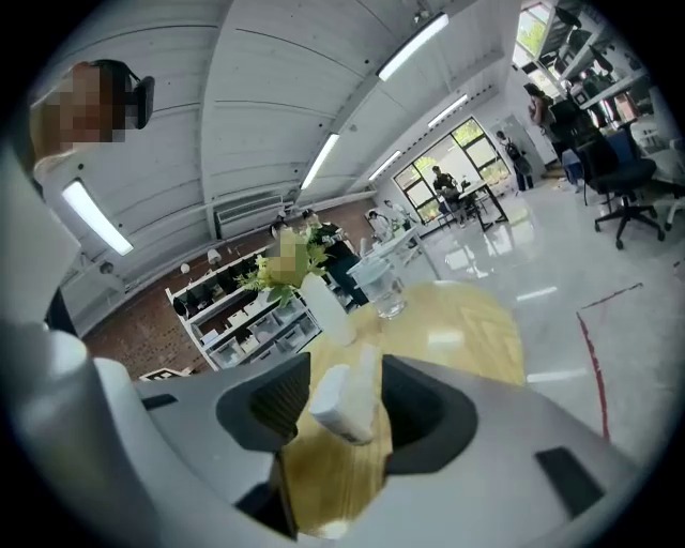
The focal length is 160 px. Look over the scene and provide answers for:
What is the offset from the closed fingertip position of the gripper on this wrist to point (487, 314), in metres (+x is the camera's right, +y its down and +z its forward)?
(0.229, 0.008, 0.093)

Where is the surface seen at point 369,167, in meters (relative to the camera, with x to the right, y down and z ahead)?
(0.661, -2.966, 3.895)

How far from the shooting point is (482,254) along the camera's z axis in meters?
1.817

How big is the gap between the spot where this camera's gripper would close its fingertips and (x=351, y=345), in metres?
0.304

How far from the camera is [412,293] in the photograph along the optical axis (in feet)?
1.432

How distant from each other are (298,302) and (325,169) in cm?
301.3

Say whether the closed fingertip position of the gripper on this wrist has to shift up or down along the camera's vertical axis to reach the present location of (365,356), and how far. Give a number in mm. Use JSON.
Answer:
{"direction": "down", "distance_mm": 115}

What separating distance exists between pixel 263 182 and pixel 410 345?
3.332 metres

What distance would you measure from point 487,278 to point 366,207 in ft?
15.481

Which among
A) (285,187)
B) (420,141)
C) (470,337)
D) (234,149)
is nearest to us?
(470,337)

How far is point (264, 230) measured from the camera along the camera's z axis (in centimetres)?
331.1

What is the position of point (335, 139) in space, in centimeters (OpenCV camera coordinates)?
(-15.4, -205.8, 200.1)

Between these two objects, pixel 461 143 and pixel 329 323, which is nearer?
pixel 329 323

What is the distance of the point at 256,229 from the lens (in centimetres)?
316.2

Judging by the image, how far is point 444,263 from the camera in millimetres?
2356

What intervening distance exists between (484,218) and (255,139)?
14.801ft

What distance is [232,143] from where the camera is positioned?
1.442 m

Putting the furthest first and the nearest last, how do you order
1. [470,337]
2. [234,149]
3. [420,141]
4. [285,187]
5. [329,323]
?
[420,141]
[285,187]
[234,149]
[329,323]
[470,337]

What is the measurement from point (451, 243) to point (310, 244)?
3.503m

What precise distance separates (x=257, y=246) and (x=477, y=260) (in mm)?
3887

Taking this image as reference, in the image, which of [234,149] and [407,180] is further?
[407,180]

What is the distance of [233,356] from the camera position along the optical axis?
1.859 metres

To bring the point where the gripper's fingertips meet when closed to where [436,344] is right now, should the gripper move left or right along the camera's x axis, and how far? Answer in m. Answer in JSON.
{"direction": "right", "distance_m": 0.151}

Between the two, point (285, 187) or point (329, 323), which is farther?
point (285, 187)

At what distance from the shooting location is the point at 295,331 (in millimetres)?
2519

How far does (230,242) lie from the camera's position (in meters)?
2.828

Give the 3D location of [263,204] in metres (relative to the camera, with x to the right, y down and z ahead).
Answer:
(-1.570, -1.355, 2.741)
